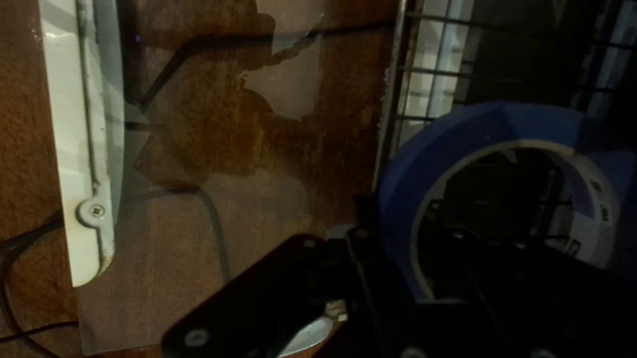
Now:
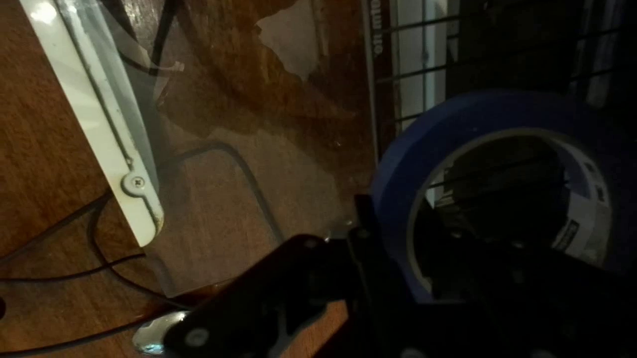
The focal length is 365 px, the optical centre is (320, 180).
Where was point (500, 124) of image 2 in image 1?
moved
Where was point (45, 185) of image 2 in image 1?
out of view
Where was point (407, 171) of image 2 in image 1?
moved
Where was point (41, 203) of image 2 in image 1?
out of view
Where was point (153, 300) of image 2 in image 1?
out of view
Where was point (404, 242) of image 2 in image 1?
on the gripper
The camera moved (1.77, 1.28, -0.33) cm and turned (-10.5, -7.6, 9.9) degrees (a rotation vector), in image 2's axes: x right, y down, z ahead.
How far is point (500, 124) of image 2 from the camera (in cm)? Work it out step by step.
Same point in image 1: it moved, so can't triangulate
Depth by eye ≈ 12.9 cm
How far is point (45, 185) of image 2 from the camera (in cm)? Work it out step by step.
Same point in image 1: out of view, so can't triangulate
Depth by eye ≈ 21.6 cm
